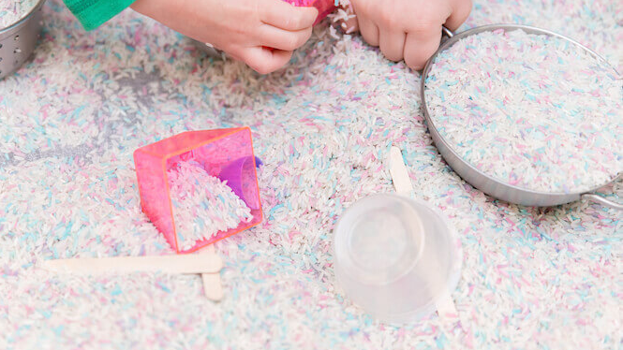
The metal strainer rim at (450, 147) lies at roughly 70.6 cm from the camera.
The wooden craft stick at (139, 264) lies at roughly 67.6 cm from the camera.
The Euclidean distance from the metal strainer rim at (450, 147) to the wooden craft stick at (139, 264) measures 20.5 cm.
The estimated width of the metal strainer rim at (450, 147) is 12.4 cm.
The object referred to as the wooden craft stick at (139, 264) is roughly 10.8 cm long.
